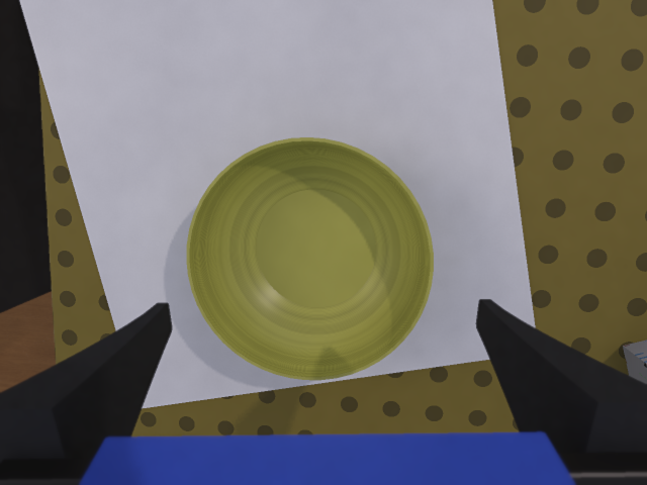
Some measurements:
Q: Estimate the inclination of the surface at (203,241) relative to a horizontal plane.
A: 70 degrees
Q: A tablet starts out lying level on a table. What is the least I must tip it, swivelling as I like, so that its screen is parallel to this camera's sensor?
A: 12 degrees
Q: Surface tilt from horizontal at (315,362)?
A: 70 degrees
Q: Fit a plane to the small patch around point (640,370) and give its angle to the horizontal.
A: 90 degrees
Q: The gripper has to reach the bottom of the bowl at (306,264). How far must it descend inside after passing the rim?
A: 3.8 cm
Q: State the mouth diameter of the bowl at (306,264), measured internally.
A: 12.3 cm
